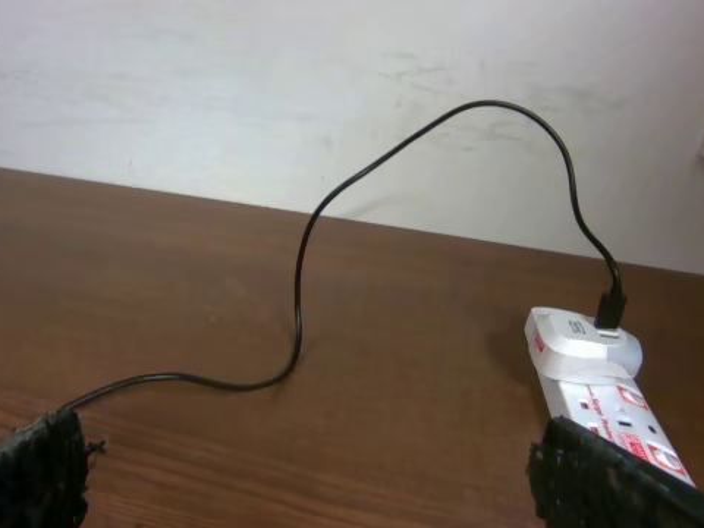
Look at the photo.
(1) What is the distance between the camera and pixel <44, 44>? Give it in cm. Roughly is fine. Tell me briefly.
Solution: Along the camera's viewing axis, pixel <44, 44> is 56 cm out.
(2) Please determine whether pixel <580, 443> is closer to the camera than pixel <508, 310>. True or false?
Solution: true
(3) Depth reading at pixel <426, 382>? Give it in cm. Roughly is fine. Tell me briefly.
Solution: The photo places pixel <426, 382> at a depth of 37 cm.
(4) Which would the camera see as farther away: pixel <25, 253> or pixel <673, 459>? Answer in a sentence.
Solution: Comparing pixel <25, 253> with pixel <673, 459>, the object at greater depth is pixel <25, 253>.
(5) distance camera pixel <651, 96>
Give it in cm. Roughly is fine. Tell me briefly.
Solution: Along the camera's viewing axis, pixel <651, 96> is 53 cm out.
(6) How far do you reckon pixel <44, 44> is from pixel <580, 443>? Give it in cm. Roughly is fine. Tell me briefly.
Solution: distance from pixel <44, 44> to pixel <580, 443> is roughly 70 cm
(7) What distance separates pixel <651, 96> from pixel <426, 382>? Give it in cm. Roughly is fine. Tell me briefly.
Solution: The straight-line distance between pixel <651, 96> and pixel <426, 382> is 41 cm.
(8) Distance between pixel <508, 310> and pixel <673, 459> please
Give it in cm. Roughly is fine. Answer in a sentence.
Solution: Pixel <673, 459> lies at a distance from pixel <508, 310> of about 20 cm.
